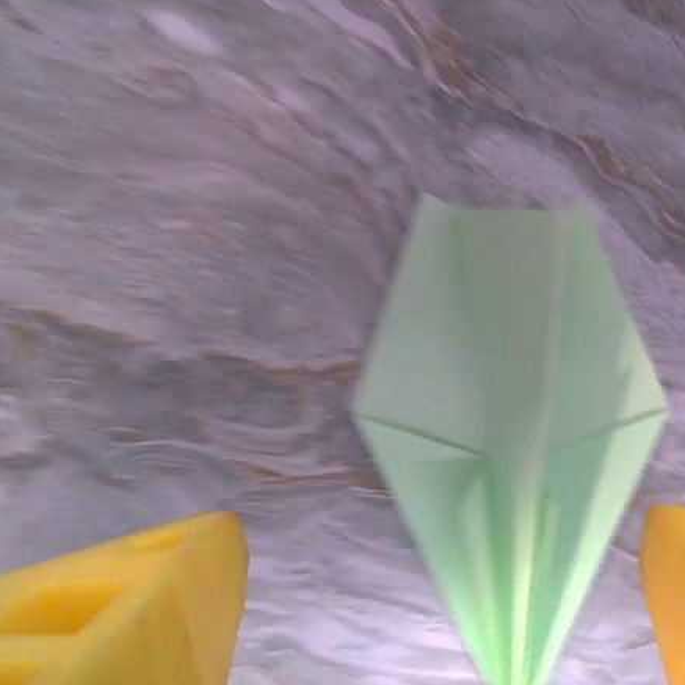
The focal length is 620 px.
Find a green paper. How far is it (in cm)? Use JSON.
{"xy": [511, 408], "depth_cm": 25.6}
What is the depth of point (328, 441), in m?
0.242
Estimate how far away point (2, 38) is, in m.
0.257
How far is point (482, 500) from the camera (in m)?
0.246
